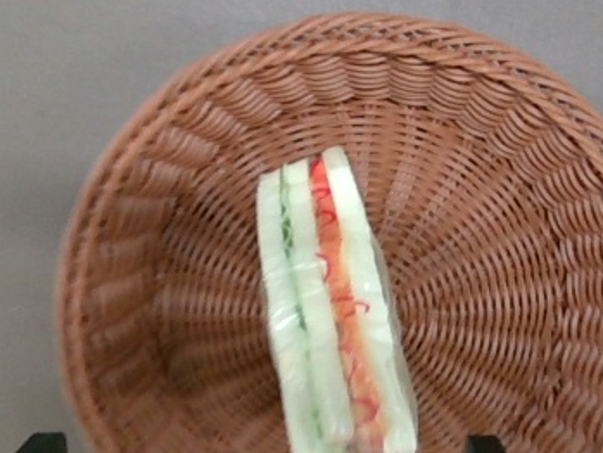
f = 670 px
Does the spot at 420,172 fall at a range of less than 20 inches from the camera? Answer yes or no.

Yes.

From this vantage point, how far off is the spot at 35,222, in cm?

36.8 centimeters.

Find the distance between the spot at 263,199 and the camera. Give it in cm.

31.9 centimeters.

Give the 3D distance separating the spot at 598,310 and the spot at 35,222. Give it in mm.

300 millimeters.

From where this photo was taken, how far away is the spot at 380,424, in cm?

25.0 centimeters.

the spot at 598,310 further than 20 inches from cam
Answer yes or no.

No.

